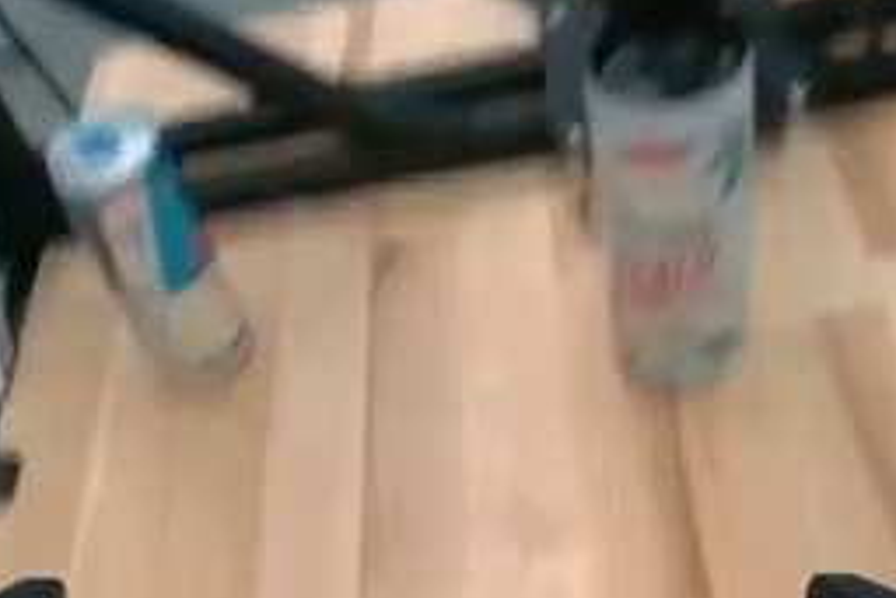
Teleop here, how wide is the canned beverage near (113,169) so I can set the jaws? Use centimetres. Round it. about 5 cm
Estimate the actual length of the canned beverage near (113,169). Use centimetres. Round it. about 13 cm
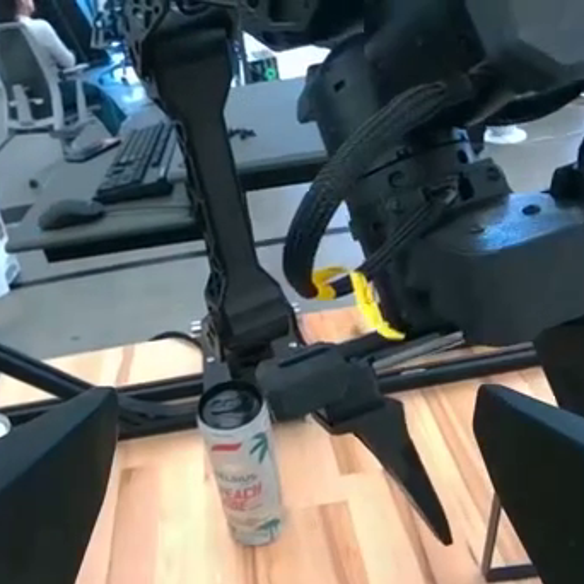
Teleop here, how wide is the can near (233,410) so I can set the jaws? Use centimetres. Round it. about 5 cm
